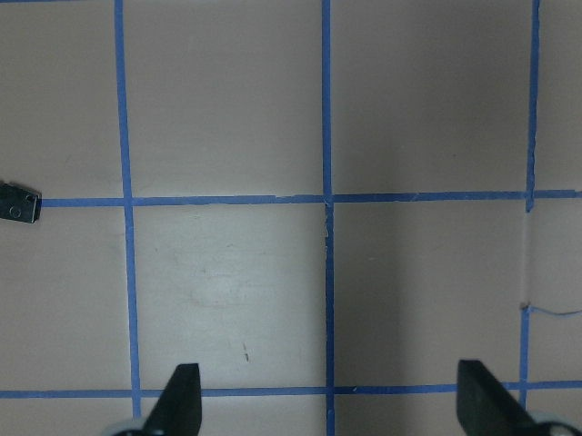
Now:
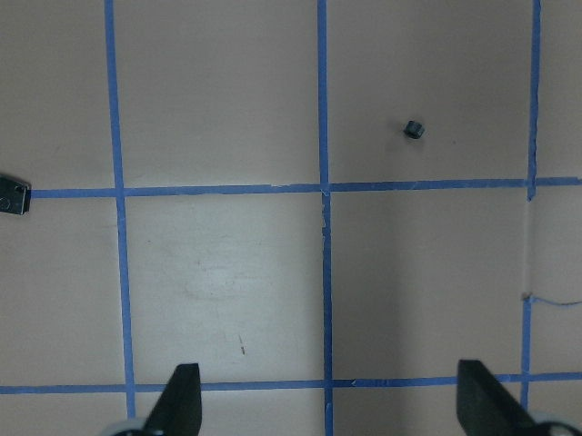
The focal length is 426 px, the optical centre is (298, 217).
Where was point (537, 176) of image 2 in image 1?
[536, 189]
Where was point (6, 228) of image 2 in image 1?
[17, 236]
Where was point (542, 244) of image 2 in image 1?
[540, 255]
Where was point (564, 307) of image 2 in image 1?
[561, 317]
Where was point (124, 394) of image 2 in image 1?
[130, 399]
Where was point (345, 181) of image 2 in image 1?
[347, 192]
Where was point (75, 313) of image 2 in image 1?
[83, 320]
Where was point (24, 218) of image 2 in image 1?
[34, 226]
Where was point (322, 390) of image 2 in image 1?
[324, 396]
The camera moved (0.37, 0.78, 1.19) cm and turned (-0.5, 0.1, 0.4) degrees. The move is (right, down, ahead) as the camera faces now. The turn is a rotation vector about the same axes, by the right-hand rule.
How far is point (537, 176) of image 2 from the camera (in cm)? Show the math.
In image 1: (536, 189)
Lens distortion: small
With the camera's turn undone = (536, 189) rotated by (0.5, -0.1, -0.4) degrees = (535, 184)
Disparity in y = 184 - 176 = 8 px, too small to triangulate
Depth by eye: about 49.9 cm
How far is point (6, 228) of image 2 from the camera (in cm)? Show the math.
In image 1: (17, 236)
Lens distortion: small
With the camera's turn undone = (17, 236) rotated by (0.5, -0.1, -0.4) degrees = (16, 234)
Disparity in x = 16 - 6 = 10 px
Pixels from centre = 16 - 298 = -282 px
Depth = (focal length * move right - pixels from centre * move ahead) / disparity = (426 * 0.37 - (-282) * 1.19) / 10 = (157.62 - (-335.58)) / 10 = 493.2 / 10 = 49.3 cm
